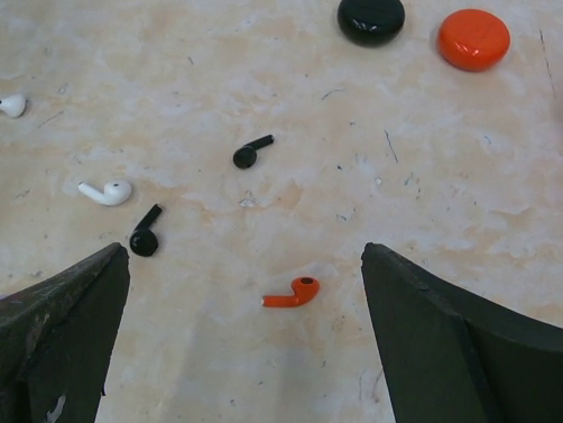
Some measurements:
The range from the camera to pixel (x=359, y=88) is 308 millimetres.
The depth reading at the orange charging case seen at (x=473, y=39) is 306 millimetres.
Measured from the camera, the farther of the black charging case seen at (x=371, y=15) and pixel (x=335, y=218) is the black charging case seen at (x=371, y=15).
